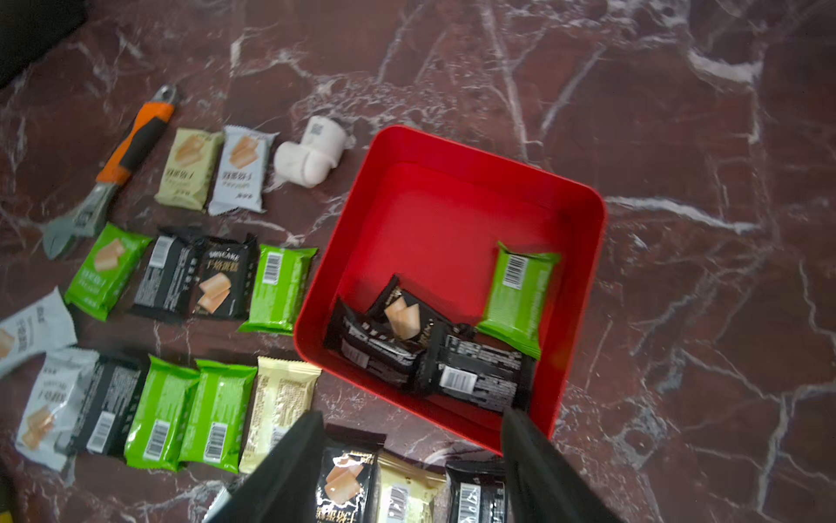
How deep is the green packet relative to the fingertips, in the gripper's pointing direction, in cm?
14.0cm.
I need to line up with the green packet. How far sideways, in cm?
8.9cm right.
